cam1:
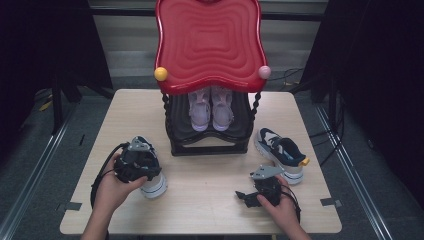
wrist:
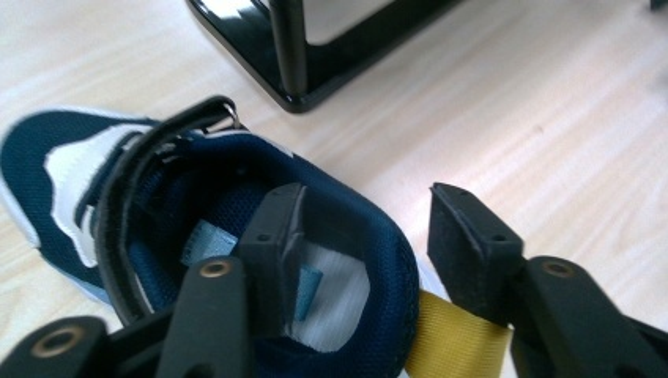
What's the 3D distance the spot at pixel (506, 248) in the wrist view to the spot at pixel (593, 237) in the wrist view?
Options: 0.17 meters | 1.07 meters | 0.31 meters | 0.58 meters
0.17 meters
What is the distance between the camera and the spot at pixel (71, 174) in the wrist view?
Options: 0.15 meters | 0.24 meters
0.15 meters
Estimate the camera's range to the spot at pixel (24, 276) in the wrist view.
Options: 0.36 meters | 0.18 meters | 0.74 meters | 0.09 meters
0.18 meters
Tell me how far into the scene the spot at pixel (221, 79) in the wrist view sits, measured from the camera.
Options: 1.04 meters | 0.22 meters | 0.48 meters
0.22 meters
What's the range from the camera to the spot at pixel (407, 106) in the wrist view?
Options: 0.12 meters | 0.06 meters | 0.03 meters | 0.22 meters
0.22 meters
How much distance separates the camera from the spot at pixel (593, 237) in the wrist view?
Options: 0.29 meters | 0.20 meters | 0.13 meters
0.20 meters
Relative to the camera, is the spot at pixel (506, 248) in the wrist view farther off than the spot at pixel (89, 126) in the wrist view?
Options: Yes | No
No
